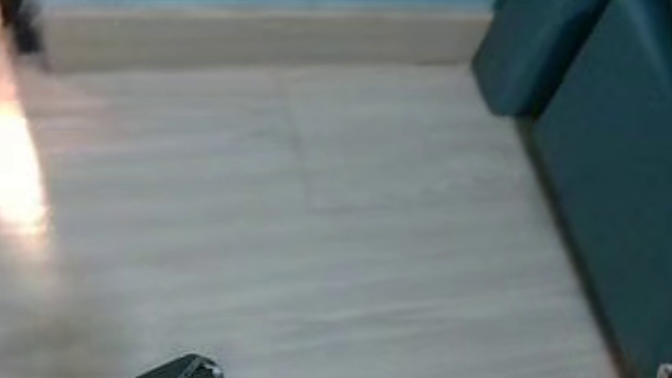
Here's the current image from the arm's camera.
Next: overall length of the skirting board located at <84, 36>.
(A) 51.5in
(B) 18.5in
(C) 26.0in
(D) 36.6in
(B)
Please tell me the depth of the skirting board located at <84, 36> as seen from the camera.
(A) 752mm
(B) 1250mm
(A)
